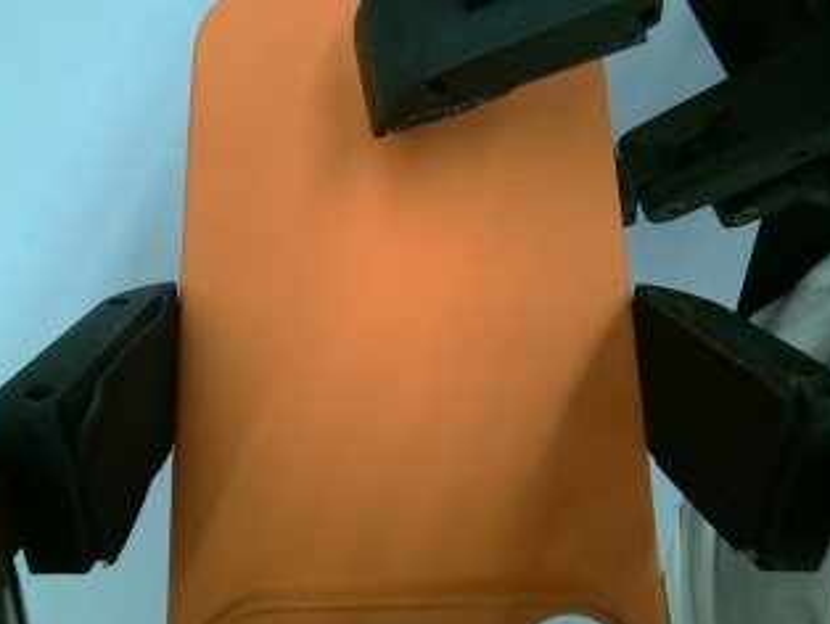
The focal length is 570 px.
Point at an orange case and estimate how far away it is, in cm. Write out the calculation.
Pixel: (411, 495)
Opposite edges: (186, 317), (630, 317)
Span in pixels = 630 - 186 = 444 px
True span ~ 6.6 cm
Depth = focal length * true span / span in pixels = 570 * 6.6 / 444 = 8.5 cm
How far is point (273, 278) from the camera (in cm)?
8.4
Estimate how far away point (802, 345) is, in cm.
27.8
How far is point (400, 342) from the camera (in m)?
0.083
